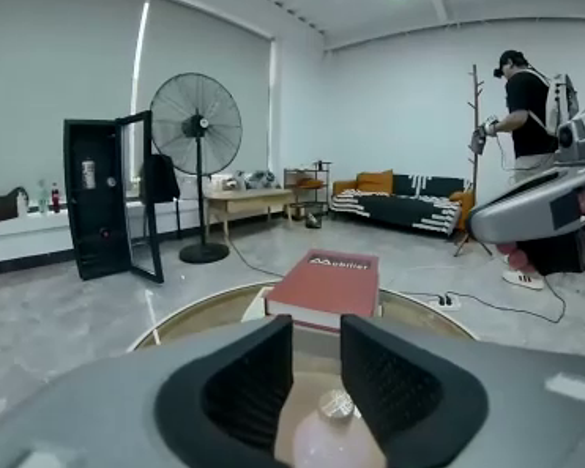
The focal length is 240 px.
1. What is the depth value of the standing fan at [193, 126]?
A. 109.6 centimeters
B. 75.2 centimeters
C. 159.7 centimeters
C. 159.7 centimeters
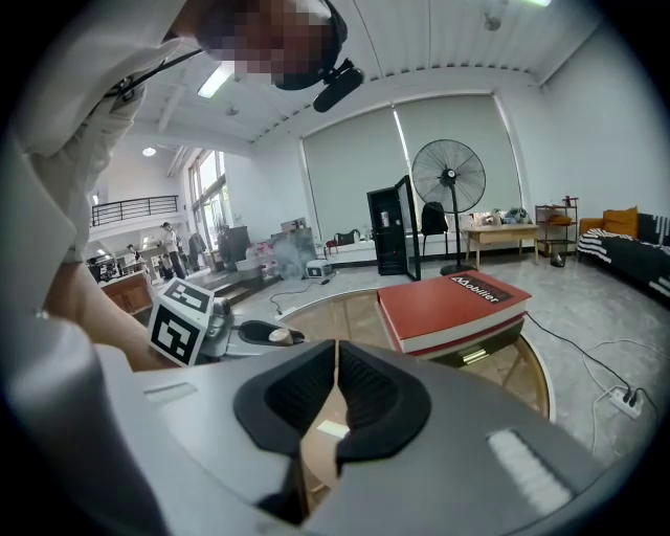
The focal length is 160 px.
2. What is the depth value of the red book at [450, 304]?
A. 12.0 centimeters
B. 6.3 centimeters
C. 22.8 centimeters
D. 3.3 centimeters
C. 22.8 centimeters
